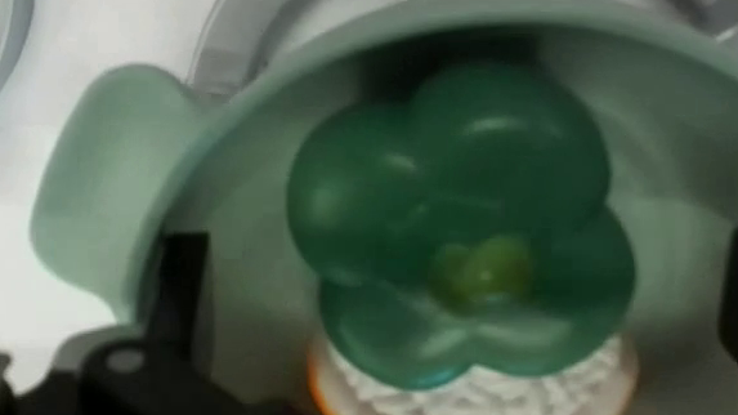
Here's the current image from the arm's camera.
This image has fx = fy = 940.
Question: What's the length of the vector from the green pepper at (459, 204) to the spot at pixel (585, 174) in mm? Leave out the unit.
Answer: 19

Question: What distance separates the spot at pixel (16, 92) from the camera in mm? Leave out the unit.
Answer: 217

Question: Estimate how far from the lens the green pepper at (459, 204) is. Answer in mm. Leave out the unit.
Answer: 137

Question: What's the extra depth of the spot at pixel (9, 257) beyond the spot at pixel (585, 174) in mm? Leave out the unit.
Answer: 96

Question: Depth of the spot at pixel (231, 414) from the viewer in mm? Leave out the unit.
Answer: 98

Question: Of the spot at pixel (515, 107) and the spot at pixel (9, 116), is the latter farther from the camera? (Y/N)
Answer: Y.

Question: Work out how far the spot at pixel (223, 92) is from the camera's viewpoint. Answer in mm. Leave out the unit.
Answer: 204

